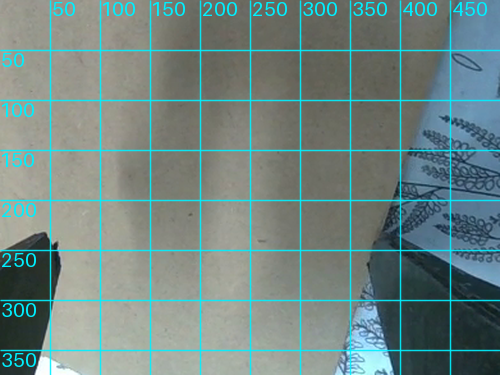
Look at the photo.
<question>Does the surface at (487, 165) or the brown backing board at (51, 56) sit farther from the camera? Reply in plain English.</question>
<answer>The brown backing board at (51, 56), by depth.</answer>
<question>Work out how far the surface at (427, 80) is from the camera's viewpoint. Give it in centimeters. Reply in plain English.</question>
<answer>13.5 centimetres from the camera.</answer>
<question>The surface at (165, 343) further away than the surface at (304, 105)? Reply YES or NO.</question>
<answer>YES</answer>
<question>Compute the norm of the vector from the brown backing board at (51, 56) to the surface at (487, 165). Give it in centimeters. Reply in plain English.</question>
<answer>13.8 centimetres or so.</answer>
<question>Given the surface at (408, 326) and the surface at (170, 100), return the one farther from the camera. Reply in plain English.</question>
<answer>The surface at (170, 100) lies farther out.</answer>
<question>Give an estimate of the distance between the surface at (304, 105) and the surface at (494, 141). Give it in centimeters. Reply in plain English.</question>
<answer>It's about 4.7 centimetres.</answer>
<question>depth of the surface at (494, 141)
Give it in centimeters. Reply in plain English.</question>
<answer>13.4 centimetres or so.</answer>
